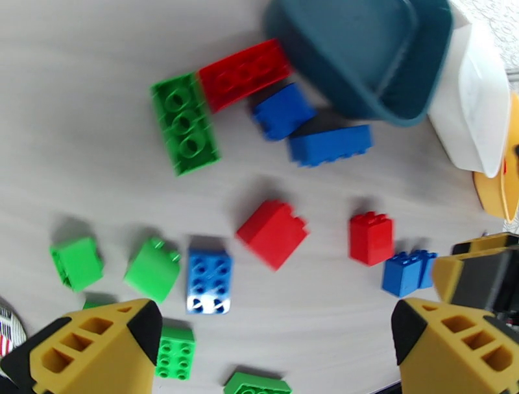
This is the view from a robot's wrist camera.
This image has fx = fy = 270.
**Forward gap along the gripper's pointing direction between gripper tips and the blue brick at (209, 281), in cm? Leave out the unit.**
7.7

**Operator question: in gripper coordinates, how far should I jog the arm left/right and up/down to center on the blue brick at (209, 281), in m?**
0.044 left; 0.058 down

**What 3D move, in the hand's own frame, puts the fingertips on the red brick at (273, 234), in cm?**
0.2 right; 2.8 down; 9.6 forward

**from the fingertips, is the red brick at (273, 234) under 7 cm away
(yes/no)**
no

